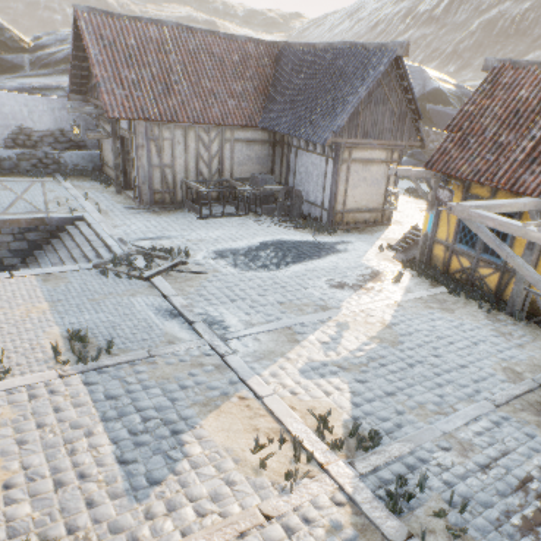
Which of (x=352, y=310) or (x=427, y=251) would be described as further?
(x=427, y=251)

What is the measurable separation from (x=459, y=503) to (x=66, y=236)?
563 inches

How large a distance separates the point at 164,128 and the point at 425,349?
1236 cm

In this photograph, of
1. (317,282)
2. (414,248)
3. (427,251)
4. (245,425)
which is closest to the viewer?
(245,425)

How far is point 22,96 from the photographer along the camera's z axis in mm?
21073

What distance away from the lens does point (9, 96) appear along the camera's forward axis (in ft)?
68.7

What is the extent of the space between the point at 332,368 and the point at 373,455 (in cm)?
230

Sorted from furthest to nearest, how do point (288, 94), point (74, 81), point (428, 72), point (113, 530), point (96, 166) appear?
point (428, 72) > point (96, 166) > point (74, 81) > point (288, 94) > point (113, 530)

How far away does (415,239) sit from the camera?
49.8 feet

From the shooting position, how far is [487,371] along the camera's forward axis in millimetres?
8543

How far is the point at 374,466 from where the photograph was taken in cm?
609

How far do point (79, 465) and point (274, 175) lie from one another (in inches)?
614

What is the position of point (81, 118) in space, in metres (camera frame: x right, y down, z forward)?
(-7.70, -6.22, 21.94)

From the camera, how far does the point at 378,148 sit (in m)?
17.0

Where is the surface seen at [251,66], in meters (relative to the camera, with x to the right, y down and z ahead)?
(-0.58, -8.02, 20.13)

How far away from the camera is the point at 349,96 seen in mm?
15914

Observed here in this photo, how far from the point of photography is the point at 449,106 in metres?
33.4

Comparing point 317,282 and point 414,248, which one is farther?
point 414,248

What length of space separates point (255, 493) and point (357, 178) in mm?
13263

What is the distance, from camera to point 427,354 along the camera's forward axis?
29.8 feet

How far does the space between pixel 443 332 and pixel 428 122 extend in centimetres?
2523

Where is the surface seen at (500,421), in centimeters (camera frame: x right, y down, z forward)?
(382, 250, 710)
